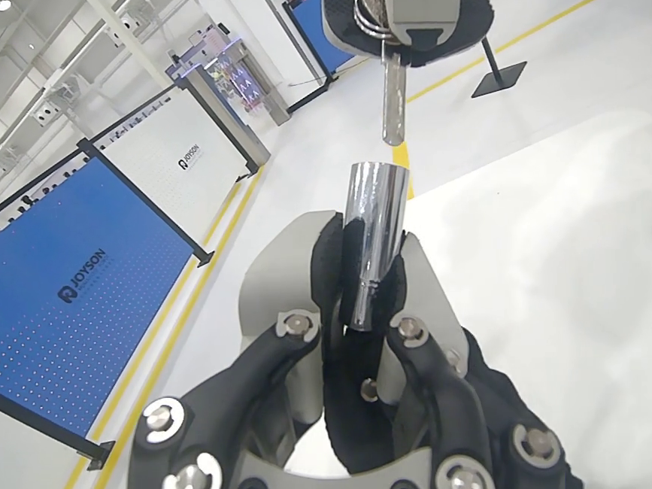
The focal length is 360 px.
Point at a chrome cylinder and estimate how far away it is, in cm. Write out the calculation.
Position in the image: (377, 186)
Endpoints: (360, 330), (381, 162)
Span in the image = sqrt((381 - 360)^2 + (330 - 162)^2) = 169 px
Physical span: about 5.0 cm
Distance from the camera = focal length * physical span / span in the image = 360 * 5.0 / 169 = 10.7 cm
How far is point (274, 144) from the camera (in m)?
4.51
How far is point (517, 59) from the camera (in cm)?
230.6
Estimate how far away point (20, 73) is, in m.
5.15
